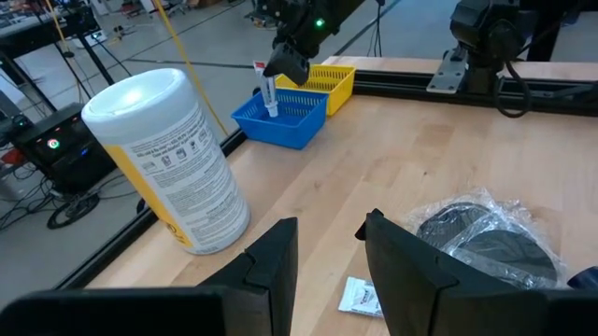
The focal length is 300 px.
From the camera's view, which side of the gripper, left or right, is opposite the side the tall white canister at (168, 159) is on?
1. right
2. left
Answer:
1
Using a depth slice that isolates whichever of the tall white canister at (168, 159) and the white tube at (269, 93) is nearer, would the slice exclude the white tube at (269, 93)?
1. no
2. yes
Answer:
2
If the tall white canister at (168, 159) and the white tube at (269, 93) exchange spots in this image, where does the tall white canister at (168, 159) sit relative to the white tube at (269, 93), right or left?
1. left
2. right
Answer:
2
